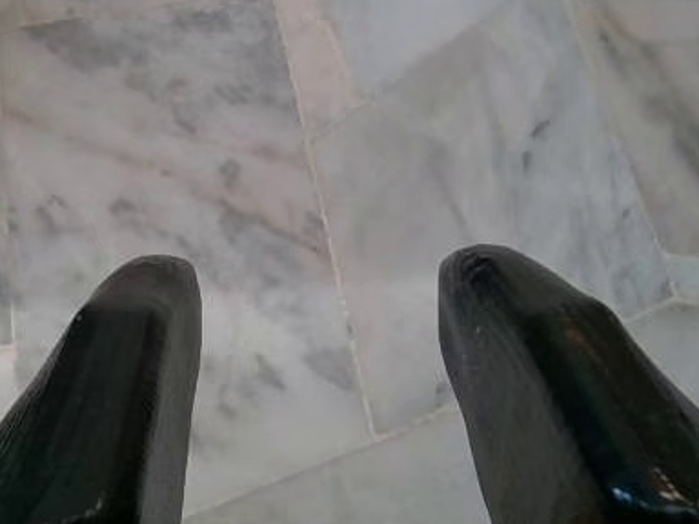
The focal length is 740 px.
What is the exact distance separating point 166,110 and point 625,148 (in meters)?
0.483

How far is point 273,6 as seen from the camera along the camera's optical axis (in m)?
0.814

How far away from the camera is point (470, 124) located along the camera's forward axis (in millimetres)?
790

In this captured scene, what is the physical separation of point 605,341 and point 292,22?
2.590ft

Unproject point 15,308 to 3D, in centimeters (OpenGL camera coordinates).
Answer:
(-32.5, -4.6, -69.2)

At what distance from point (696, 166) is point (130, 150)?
0.587m

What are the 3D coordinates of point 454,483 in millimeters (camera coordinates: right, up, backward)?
(91, -196, -681)

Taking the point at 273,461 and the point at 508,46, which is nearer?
the point at 273,461

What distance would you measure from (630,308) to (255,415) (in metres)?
0.372

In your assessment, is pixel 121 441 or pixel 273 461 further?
pixel 273 461

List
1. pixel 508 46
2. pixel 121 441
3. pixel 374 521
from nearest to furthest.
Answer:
pixel 121 441
pixel 374 521
pixel 508 46

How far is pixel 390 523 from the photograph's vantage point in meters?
0.668

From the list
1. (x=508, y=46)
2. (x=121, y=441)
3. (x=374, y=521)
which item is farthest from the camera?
(x=508, y=46)

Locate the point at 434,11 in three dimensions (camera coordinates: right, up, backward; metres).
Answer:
(0.093, 0.280, -0.829)

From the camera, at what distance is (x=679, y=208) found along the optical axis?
78.3 cm

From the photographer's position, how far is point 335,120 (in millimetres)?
777

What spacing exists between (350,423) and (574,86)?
433 mm

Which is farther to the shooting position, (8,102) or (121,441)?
(8,102)

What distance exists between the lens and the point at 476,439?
0.318 ft

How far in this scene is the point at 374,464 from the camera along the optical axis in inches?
26.75

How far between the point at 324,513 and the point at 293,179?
32.1 cm

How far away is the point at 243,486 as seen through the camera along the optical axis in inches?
26.17

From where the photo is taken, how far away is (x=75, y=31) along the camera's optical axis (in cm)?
78.9
